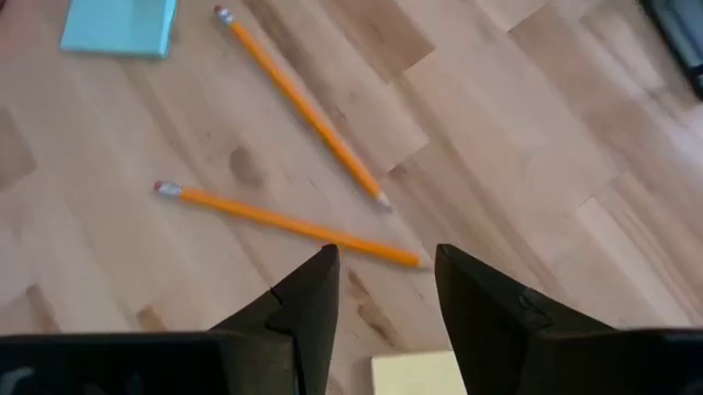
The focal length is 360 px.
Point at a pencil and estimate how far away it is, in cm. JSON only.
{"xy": [191, 195], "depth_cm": 23.2}
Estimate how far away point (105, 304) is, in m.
0.228
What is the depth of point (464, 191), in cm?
22.5
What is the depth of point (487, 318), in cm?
7.4
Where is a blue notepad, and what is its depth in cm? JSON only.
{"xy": [113, 26], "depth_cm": 25.3}
